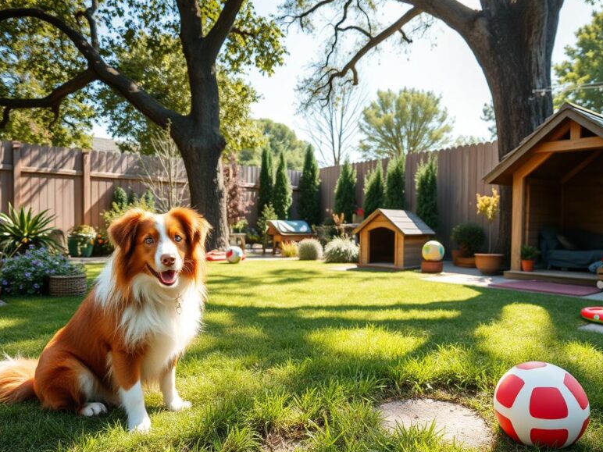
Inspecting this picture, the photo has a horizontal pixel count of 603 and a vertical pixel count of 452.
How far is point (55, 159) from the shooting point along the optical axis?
12107 mm

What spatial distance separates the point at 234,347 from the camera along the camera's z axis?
3312mm

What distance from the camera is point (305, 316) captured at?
14.5 ft

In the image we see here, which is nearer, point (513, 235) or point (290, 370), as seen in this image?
point (290, 370)

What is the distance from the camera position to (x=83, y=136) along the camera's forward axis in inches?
610

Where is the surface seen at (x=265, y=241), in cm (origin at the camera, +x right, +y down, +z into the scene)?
(-122, 53, 1421)

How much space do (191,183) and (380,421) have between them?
328 inches

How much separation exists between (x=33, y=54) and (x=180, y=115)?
5844 mm

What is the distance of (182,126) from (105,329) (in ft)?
26.3

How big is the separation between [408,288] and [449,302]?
1133mm

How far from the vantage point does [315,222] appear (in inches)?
644

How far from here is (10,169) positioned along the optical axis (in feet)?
37.1

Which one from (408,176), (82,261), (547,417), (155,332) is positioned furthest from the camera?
(408,176)

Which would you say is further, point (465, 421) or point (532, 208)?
point (532, 208)

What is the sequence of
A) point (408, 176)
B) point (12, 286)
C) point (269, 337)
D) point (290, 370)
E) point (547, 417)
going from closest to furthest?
point (547, 417) < point (290, 370) < point (269, 337) < point (12, 286) < point (408, 176)

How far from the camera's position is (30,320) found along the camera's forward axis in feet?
13.9

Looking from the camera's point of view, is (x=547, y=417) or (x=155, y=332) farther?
(x=155, y=332)

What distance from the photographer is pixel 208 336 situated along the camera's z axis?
361 cm

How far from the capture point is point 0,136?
14.3 meters

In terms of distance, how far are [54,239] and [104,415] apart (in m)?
6.46

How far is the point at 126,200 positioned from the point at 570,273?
38.8ft

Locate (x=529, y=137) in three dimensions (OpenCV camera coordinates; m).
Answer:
(3.89, -1.51, 7.00)

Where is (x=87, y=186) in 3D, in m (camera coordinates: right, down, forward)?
(-6.34, -1.16, 12.62)
